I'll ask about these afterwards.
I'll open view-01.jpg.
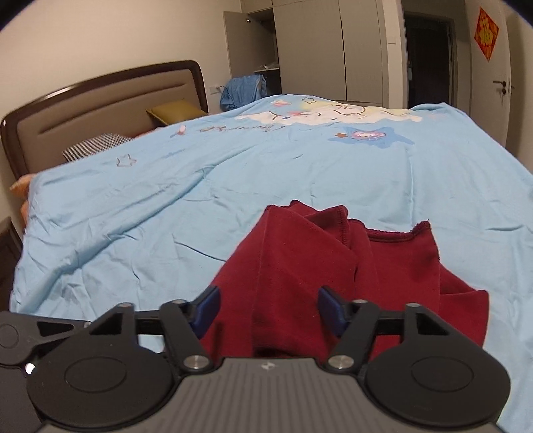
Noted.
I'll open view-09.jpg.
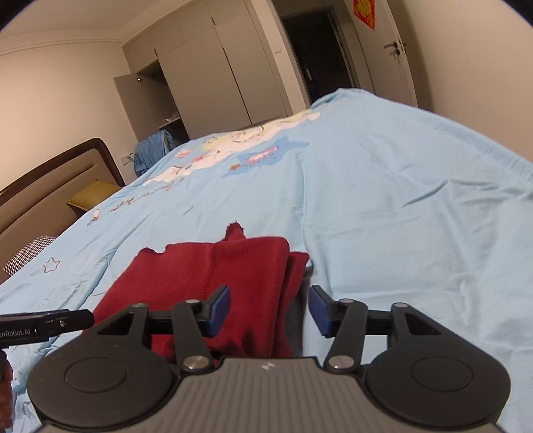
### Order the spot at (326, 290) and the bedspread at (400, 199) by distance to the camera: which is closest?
spot at (326, 290)

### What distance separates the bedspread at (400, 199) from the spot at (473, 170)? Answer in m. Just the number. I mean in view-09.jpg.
0.15

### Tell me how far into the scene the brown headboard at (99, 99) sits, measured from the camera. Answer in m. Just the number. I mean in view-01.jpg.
1.27

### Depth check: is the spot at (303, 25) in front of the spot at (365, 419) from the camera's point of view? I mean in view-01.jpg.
no

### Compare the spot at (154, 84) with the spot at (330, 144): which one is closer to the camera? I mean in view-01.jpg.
spot at (330, 144)

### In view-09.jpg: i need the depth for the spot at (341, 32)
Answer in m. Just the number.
2.85

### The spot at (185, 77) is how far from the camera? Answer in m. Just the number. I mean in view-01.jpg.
1.85

